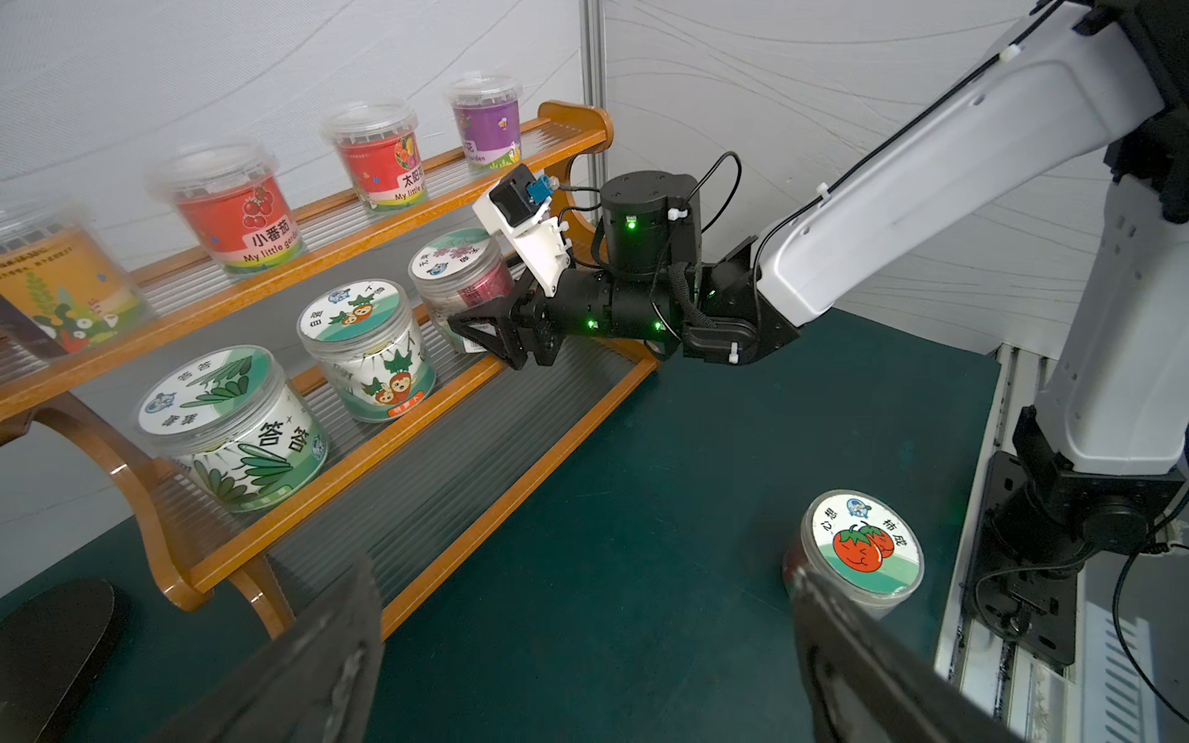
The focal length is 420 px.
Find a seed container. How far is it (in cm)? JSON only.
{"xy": [461, 270], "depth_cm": 34.7}
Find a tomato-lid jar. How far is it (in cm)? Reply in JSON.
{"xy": [858, 547], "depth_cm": 32.8}
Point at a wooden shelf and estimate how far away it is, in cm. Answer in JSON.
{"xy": [576, 116], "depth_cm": 45.3}
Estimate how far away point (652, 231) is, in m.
0.279
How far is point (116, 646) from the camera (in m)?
0.392
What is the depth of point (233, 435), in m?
0.272
